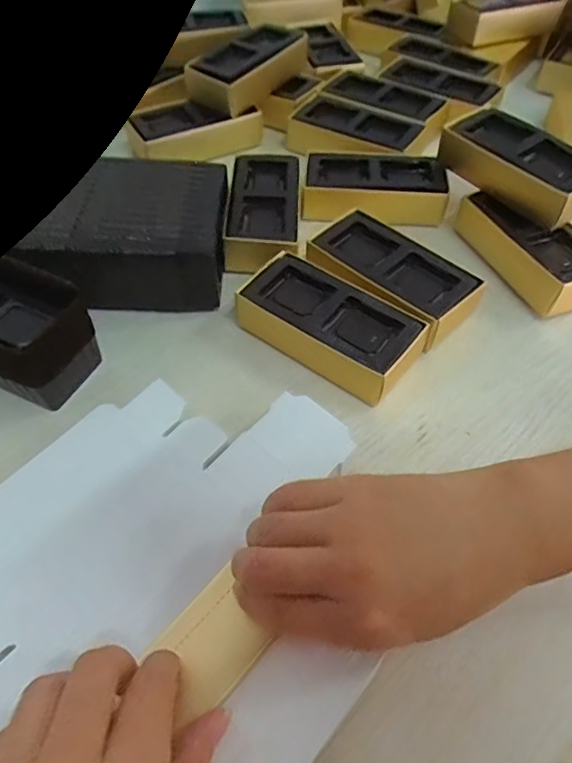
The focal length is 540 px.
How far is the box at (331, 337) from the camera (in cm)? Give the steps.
Opposite edges: (251, 277), (408, 370)
Physical size ~ 11.9 cm
Size in the image = sqrt((408 - 251)**2 + (370 - 277)**2) = 182 px
Depth = focal length * physical size / size in the image = 540 * 11.9 / 182 = 35.3 cm
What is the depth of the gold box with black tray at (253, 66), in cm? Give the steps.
Opposite edges: (190, 98), (307, 37)
Physical size ~ 12.4 cm
Size in the image = sqrt((307 - 190)**2 + (98 - 37)**2) = 132 px
Depth = focal length * physical size / size in the image = 540 * 12.4 / 132 = 50.7 cm
